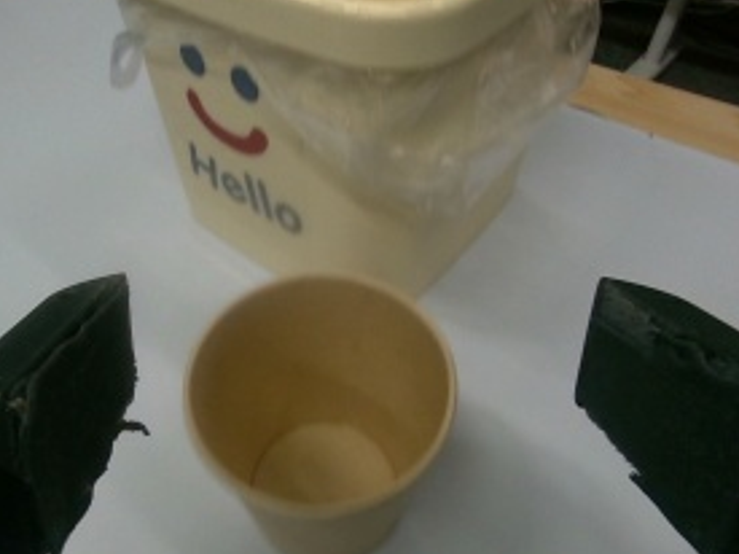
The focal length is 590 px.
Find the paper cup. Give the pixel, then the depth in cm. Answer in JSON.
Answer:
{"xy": [321, 410], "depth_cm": 22.2}

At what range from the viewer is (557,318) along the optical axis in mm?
276

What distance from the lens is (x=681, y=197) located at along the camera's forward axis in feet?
1.101

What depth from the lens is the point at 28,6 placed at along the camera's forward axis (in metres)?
0.479

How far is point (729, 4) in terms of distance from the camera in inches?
71.70

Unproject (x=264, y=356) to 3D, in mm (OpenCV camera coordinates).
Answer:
(-35, 26, 192)

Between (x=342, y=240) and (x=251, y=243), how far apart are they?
6.6 centimetres

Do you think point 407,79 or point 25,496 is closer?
point 25,496

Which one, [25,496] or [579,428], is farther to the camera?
[579,428]

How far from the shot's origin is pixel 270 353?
0.632ft

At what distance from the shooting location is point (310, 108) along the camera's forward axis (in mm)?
183

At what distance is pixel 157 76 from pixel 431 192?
12.7cm

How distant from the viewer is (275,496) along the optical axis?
210 millimetres

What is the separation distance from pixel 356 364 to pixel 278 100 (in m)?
0.092

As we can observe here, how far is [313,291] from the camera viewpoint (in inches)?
7.15

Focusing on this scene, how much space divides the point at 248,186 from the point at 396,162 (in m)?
0.082

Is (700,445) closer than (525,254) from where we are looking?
Yes

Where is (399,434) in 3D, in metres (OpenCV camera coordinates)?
(0.010, 0.056, 0.209)
